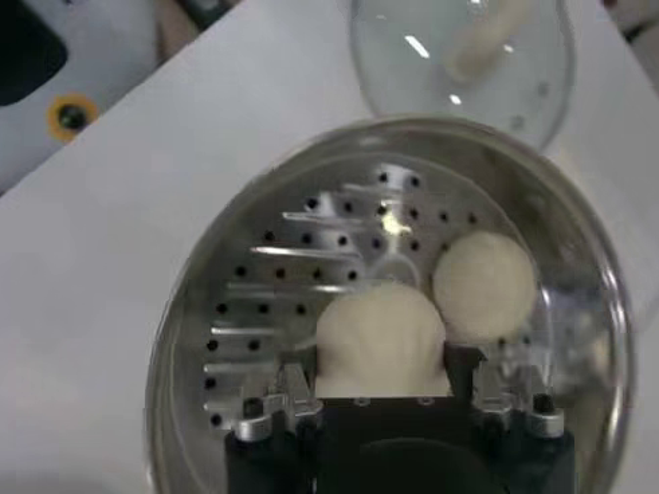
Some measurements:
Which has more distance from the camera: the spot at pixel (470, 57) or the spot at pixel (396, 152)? the spot at pixel (470, 57)
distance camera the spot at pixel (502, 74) approximately 50.3 cm
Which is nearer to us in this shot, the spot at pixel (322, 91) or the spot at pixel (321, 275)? the spot at pixel (321, 275)
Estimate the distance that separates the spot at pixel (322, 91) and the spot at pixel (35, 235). approximately 28.8 cm
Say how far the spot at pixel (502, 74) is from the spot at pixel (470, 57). approximately 7.4 cm
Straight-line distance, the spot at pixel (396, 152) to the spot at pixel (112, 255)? approximately 26.4 cm
